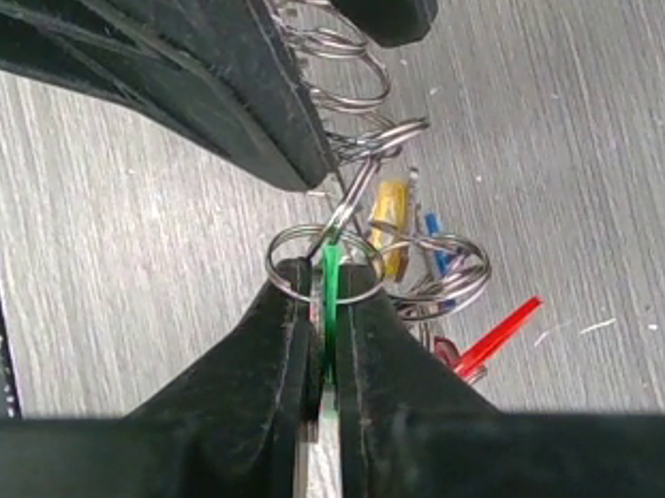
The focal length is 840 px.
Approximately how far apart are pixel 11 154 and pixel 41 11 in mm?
319

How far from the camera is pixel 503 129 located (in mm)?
383

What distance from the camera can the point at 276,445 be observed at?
0.09 m

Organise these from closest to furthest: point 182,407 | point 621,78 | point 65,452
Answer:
point 65,452 < point 182,407 < point 621,78

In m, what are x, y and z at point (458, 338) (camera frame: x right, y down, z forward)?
(0.057, 0.040, 0.386)

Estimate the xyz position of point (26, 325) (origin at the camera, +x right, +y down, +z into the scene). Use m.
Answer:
(-0.141, 0.035, 0.391)

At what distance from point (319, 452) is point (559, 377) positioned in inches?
4.49

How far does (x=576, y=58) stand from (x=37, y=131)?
0.25 m

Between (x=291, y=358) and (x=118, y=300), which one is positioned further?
(x=118, y=300)

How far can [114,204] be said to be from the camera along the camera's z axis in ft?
1.27

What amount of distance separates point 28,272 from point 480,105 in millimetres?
222

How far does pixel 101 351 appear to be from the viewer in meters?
0.39

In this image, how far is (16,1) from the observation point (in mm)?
90

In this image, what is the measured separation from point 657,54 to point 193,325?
24.7cm

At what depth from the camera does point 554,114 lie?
0.38m

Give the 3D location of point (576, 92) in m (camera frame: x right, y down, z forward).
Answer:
(0.112, -0.072, 0.381)

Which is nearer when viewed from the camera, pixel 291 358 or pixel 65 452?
pixel 65 452

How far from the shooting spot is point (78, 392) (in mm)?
391

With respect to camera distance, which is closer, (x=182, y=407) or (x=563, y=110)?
(x=182, y=407)

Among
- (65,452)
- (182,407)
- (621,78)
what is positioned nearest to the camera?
(65,452)

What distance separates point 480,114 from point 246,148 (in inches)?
10.91

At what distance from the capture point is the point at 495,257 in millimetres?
385

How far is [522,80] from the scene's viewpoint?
1.252 feet
